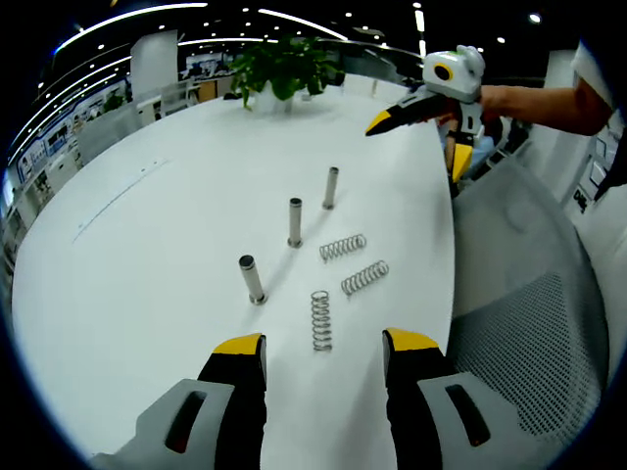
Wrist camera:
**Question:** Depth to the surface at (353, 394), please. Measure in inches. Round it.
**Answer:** 5

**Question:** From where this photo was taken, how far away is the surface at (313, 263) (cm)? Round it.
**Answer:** 22

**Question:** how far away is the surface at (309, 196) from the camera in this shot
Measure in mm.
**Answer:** 296

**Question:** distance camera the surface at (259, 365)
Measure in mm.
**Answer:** 76

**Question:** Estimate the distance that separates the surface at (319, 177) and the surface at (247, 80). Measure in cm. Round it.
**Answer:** 50

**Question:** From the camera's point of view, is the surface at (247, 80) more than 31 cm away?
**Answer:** Yes.

